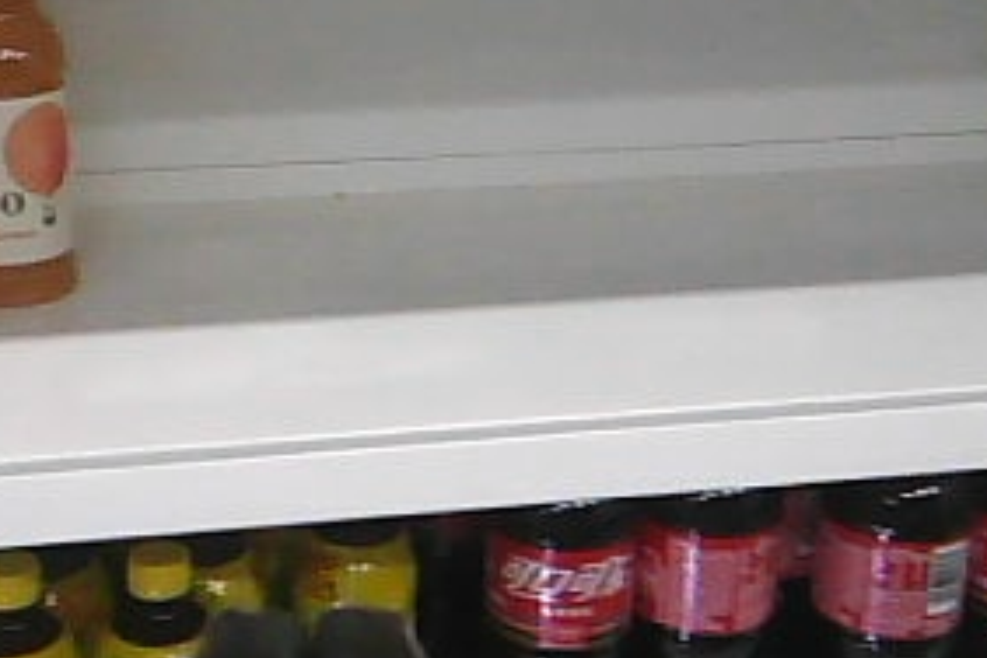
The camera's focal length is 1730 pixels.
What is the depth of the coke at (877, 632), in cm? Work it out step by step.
Real size ≈ 6.6 cm
Edges: (820, 629), (949, 637)
Apparent size = sqrt((949 - 820)^2 + (637 - 629)^2) = 129 px
Depth = focal length * real size / apparent size = 1730 * 6.6 / 129 = 88.5 cm
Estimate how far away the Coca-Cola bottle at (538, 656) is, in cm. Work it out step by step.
Real size ≈ 6.4 cm
Edges: (491, 656), (614, 656)
Apparent size = 614 - 491 = 123 px
Depth = focal length * real size / apparent size = 1730 * 6.4 / 123 = 90.0 cm
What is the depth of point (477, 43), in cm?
100.4
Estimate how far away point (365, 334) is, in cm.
81.0
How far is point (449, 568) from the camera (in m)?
0.977
